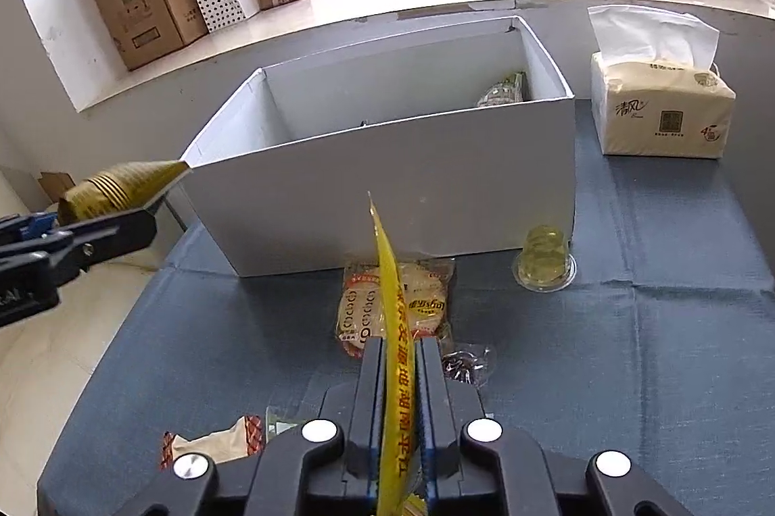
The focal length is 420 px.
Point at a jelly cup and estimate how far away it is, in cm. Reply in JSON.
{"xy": [546, 259], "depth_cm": 27.1}
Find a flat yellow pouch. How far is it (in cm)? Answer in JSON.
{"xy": [395, 315], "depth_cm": 10.0}
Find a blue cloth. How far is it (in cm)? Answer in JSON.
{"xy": [673, 351], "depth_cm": 21.1}
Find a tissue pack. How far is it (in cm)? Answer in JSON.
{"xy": [660, 106], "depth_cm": 30.1}
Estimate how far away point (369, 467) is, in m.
0.067
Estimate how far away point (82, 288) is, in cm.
87.5
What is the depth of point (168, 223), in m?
0.840
